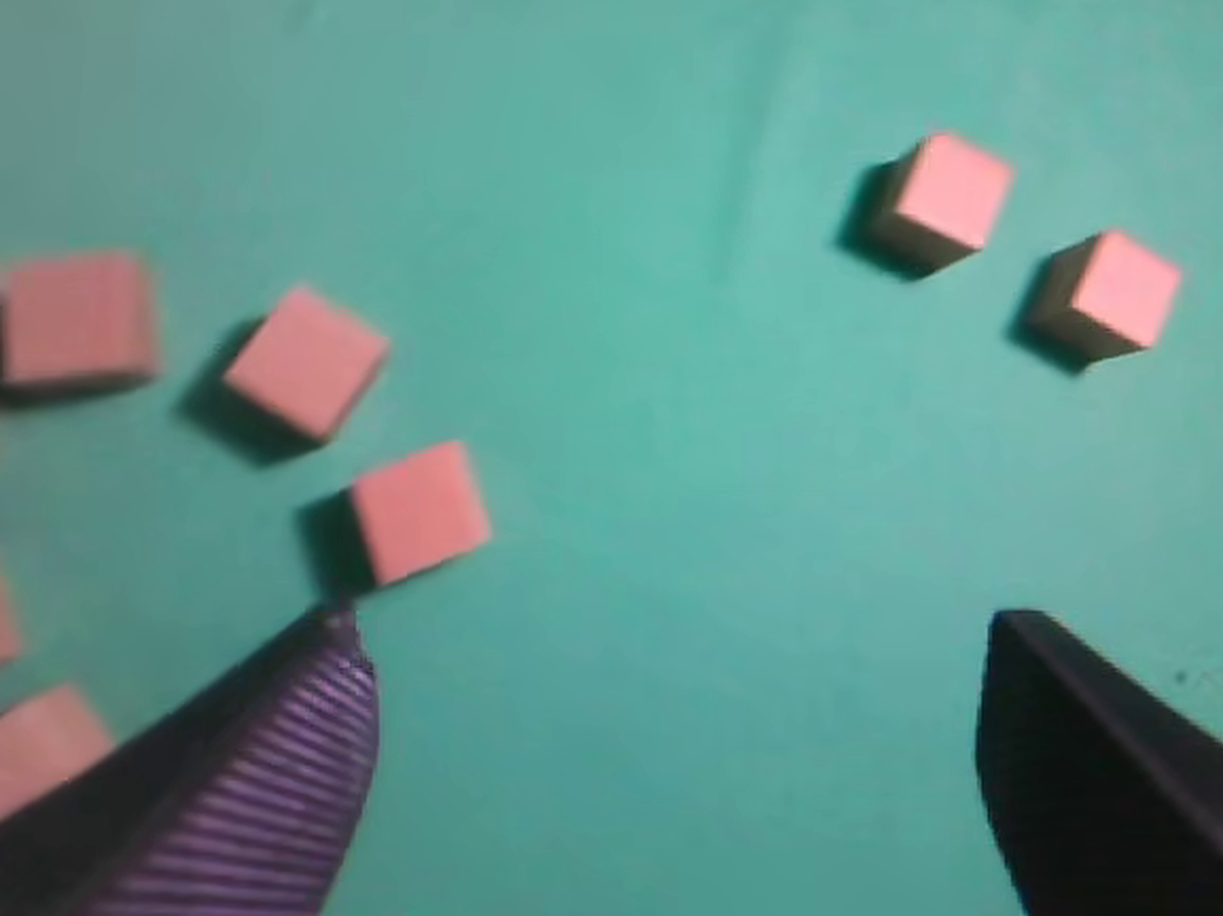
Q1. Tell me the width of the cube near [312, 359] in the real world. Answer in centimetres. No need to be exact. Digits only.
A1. 3

